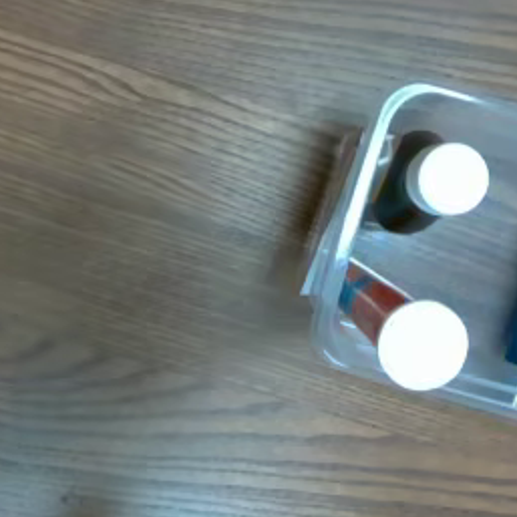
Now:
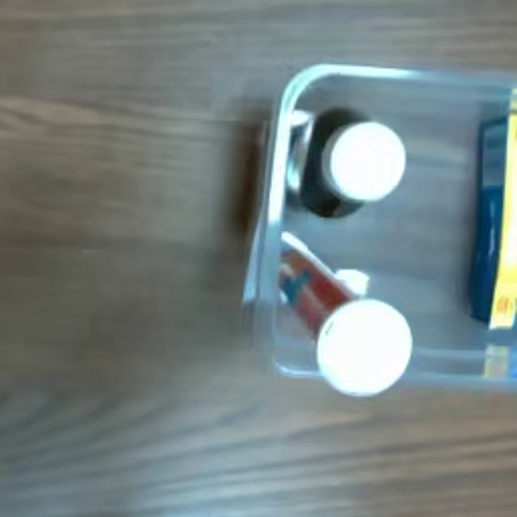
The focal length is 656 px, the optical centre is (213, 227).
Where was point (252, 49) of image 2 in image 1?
[347, 64]
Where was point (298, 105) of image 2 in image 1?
[394, 118]
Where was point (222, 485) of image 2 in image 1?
[234, 472]
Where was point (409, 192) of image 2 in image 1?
[467, 227]
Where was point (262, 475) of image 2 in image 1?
[274, 470]
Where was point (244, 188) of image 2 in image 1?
[314, 192]
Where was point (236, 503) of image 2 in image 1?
[244, 493]
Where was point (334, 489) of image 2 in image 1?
[340, 499]
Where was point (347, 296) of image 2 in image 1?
[408, 299]
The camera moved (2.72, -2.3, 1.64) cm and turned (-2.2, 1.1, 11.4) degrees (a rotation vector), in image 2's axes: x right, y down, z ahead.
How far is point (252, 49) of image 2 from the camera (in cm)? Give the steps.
Same point in image 1: (347, 64)
Lens distortion: small
Without the rotation = (347, 64) rotated by (2.2, -1.1, -11.4) degrees = (298, 15)
Shift in x = 298 - 252 = 46 px
Pixels from centre = 298 - 213 = 85 px
Depth = (focal length * move right - pixels from centre * move ahead) / shift = (656 * 2.72 - 85 * 1.64) / 46 = (1784.32 - 139.4) / 46 = 1644.92 / 46 = 35.8 cm
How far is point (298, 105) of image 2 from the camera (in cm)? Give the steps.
Same point in image 1: (394, 118)
Lens distortion: small
Without the rotation = (394, 118) rotated by (2.2, -1.1, -11.4) degrees = (354, 60)
Shift in x = 354 - 298 = 56 px
Pixels from centre = 354 - 213 = 141 px
Depth = (focal length * move right - pixels from centre * move ahead) / shift = (656 * 2.72 - 141 * 1.64) / 56 = (1784.32 - 231.24) / 56 = 1553.08 / 56 = 27.7 cm
